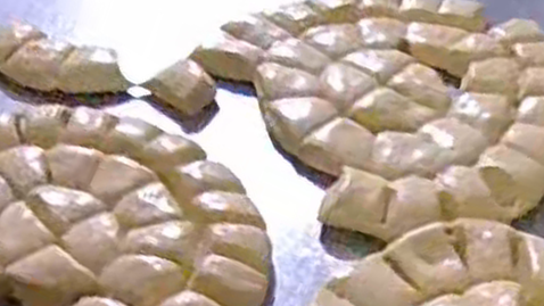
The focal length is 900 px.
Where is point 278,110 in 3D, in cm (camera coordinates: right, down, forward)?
(0.5, -3.2, 69.1)

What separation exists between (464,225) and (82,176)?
26.2 centimetres

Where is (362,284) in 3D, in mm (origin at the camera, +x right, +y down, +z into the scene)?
(56, 82, 553)

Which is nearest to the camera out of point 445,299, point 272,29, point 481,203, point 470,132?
point 445,299

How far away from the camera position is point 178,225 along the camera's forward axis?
23.32 inches

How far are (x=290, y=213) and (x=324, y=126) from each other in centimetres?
8.8

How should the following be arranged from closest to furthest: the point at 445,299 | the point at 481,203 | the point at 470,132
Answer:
the point at 445,299
the point at 481,203
the point at 470,132

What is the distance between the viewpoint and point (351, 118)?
678mm

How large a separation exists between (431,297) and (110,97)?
1.022ft

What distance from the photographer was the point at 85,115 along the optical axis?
677 millimetres

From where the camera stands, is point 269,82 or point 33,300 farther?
point 269,82

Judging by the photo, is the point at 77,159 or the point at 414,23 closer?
the point at 77,159

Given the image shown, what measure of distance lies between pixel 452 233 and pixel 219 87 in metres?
0.244

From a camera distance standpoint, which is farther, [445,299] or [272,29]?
[272,29]

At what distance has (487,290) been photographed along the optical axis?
0.545m

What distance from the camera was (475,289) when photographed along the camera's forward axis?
0.547 m

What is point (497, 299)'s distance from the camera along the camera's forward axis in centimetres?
53.6

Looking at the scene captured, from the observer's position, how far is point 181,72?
0.720 metres

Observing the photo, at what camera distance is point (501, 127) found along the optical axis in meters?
0.662

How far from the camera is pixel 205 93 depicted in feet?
2.352

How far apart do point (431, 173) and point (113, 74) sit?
281mm

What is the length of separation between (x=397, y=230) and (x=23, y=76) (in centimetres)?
34.2

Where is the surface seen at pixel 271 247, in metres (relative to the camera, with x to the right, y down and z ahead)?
(0.000, 0.062, 0.589)
